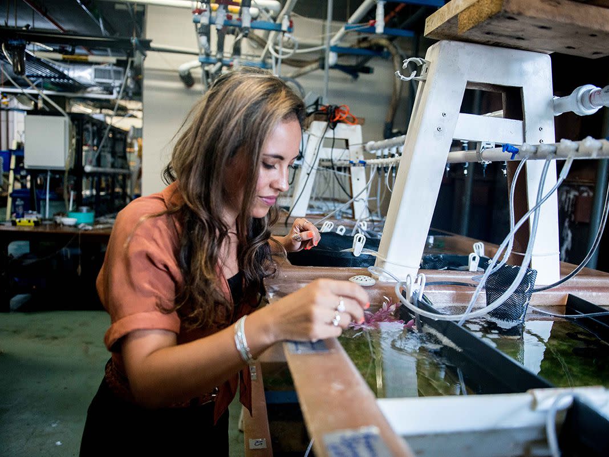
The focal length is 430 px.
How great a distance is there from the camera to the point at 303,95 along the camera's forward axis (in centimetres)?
266

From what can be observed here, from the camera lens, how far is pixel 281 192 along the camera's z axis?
104 cm

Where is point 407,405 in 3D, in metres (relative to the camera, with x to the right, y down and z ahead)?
(0.11, 0.19, 0.46)

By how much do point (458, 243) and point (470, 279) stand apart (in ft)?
3.09

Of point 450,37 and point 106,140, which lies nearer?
point 450,37

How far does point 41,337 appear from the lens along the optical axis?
110 inches

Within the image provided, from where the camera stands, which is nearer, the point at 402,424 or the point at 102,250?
the point at 402,424

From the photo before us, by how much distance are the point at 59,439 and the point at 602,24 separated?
88.5 inches

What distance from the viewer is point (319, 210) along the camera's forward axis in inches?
130

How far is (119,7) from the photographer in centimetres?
520

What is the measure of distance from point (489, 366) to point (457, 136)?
0.59m

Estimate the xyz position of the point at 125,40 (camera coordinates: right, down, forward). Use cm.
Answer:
(-147, -154, 355)

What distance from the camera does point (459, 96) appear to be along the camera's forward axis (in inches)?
41.0

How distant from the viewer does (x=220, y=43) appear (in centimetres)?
353

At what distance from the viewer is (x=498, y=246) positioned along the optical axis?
5.75 feet

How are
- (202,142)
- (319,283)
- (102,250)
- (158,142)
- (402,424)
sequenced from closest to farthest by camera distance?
1. (402,424)
2. (319,283)
3. (202,142)
4. (102,250)
5. (158,142)

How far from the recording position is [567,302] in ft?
3.55

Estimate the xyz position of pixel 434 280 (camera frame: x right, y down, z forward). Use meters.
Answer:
(0.34, 0.13, 1.12)

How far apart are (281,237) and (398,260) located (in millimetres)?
459

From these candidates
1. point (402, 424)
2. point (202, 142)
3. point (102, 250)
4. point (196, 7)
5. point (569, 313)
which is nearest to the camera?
point (402, 424)

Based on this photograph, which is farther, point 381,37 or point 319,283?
point 381,37

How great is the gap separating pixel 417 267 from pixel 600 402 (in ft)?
2.06

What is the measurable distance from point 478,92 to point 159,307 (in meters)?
3.59
